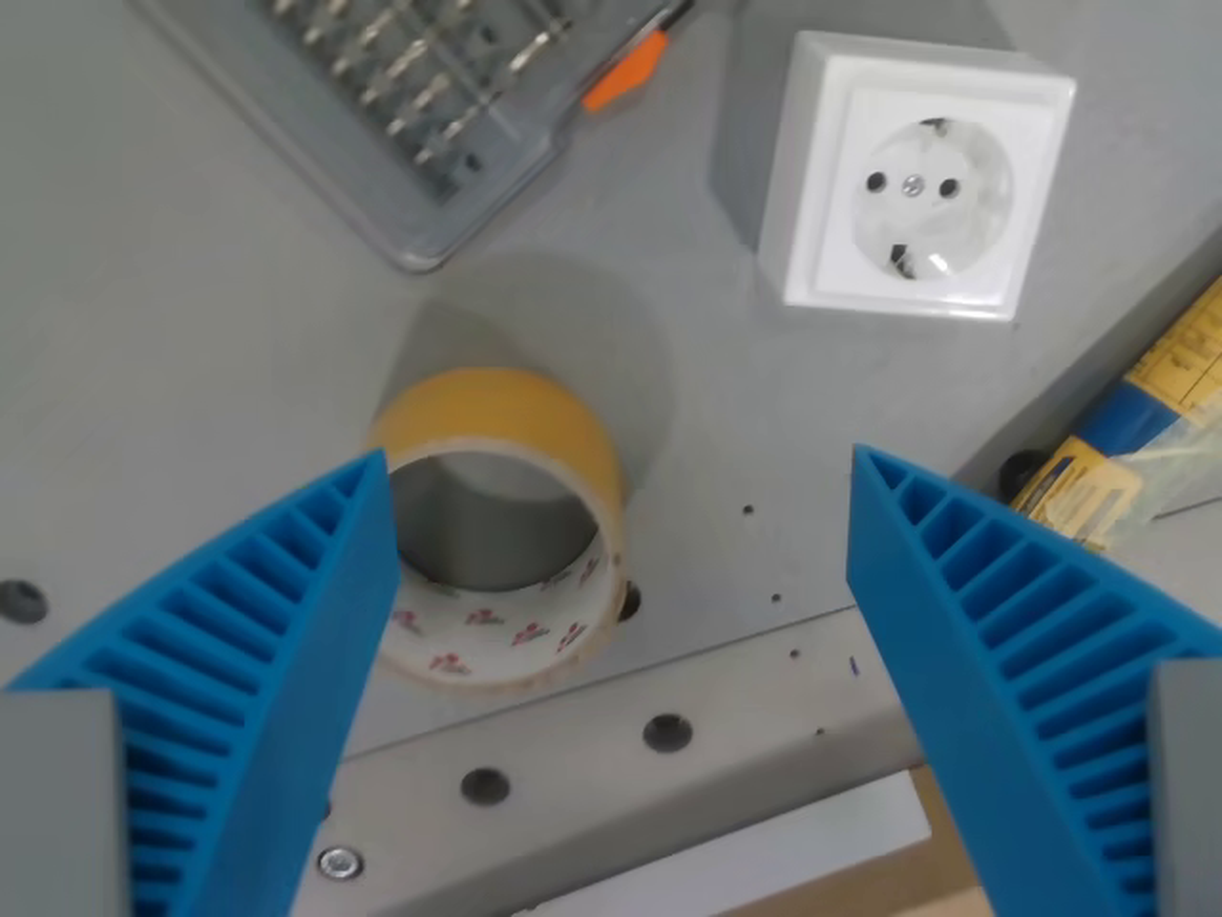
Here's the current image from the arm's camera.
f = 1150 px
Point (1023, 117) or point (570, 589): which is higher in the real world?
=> point (1023, 117)
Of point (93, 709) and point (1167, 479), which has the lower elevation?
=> point (1167, 479)
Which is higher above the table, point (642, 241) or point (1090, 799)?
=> point (1090, 799)
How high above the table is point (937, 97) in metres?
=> ~0.048 meters
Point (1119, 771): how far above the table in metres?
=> ~0.258 meters
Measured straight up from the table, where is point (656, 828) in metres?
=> ~0.000 meters
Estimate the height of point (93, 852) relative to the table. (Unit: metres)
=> ~0.268 meters
